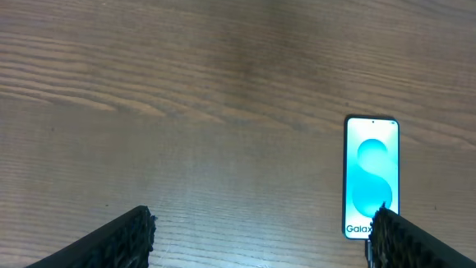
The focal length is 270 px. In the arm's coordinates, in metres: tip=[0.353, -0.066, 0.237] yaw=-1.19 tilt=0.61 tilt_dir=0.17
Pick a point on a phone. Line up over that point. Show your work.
Phone: at (372, 142)
Going straight down, the gripper lands at: (235, 180)
Error right in the picture ≈ 0.177 m
Error up in the picture ≈ 0.049 m
Picture right, in the arm's axes = (cos(yaw), sin(yaw)) = (cos(-1.19), sin(-1.19)) = (0.372, -0.928)
Picture up, in the arm's axes = (-sin(yaw), cos(yaw)) = (0.928, 0.372)
Move = error right × picture right + error up × picture up = 0.177 × (0.372, -0.928) + 0.049 × (0.928, 0.372) = (0.111, -0.146) m
Target = tip + move = (0.353, -0.066) + (0.111, -0.146) = (0.464, -0.212) m
Length of the move = √(0.111² + (-0.146)²) = 0.183 m
Lined up before the move (within 0.02 m)? 0.183 ≥ 0.02, so no
